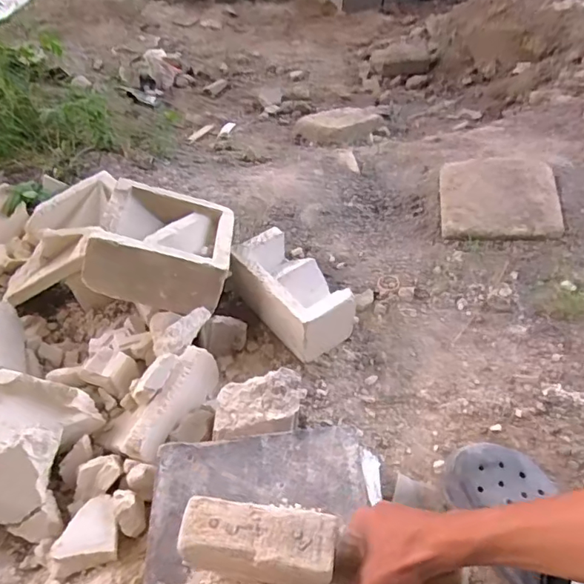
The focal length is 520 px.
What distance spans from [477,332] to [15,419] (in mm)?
662

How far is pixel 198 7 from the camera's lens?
213.9 cm

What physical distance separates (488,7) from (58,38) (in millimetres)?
1500

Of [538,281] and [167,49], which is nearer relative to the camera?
[538,281]

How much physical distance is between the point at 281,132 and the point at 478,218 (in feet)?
2.75

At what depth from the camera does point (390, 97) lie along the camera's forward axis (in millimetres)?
1672

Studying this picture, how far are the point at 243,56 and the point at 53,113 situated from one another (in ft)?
3.22

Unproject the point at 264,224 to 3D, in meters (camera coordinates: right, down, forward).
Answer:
(-0.053, -0.129, 0.985)

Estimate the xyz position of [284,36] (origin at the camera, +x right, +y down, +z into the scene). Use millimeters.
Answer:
(-28, -1013, 2049)

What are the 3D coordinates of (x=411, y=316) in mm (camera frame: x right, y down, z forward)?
(193, 39, 831)

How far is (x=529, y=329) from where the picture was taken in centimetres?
79.9

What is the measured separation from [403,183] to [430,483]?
24.71 inches

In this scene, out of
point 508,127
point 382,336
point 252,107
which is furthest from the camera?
point 252,107

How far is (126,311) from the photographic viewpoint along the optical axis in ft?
2.95

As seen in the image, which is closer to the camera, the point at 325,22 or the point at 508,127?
the point at 508,127

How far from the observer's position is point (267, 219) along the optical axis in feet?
3.24

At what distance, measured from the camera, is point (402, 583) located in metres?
0.44

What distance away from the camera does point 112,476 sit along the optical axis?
2.070 ft

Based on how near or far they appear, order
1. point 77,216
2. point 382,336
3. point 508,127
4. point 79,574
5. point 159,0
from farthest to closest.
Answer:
1. point 159,0
2. point 508,127
3. point 77,216
4. point 382,336
5. point 79,574

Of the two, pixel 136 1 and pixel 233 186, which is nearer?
pixel 233 186

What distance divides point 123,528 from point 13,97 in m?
1.09

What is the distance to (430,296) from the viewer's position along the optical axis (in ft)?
2.79

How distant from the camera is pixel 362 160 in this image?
1176 millimetres
